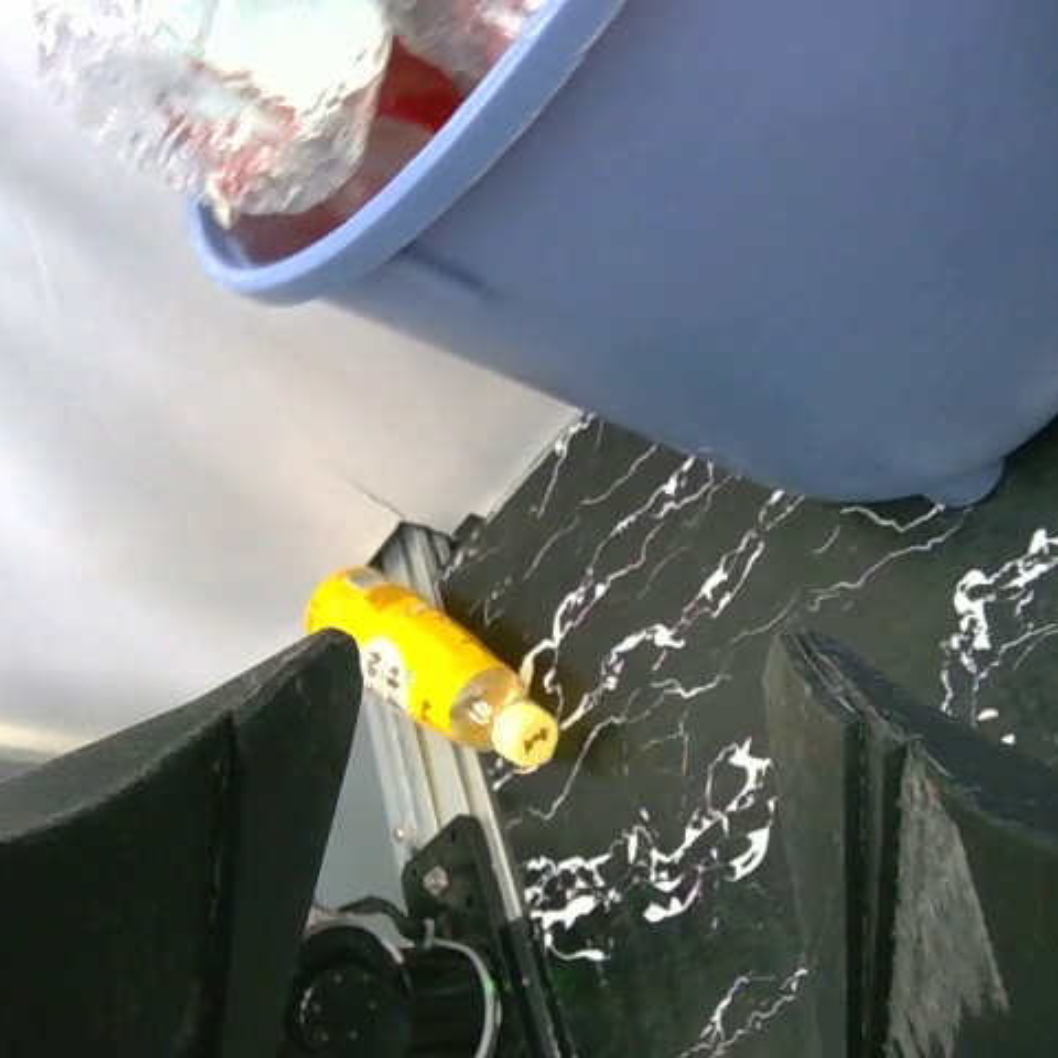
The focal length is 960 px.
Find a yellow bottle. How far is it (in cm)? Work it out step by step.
Location: (437, 677)
Opposite edges: (407, 713), (463, 628)
Size in the image = sqrt((463 - 407)^2 + (713 - 628)^2) = 102 px
True size: about 5.6 cm
Distance from the camera = focal length * true size / size in the image = 960 * 5.6 / 102 = 52.7 cm
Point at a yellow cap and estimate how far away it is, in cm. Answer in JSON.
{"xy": [523, 732], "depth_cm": 49.5}
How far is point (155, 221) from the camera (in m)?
0.471
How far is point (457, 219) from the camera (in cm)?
19.8
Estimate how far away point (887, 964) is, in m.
0.088
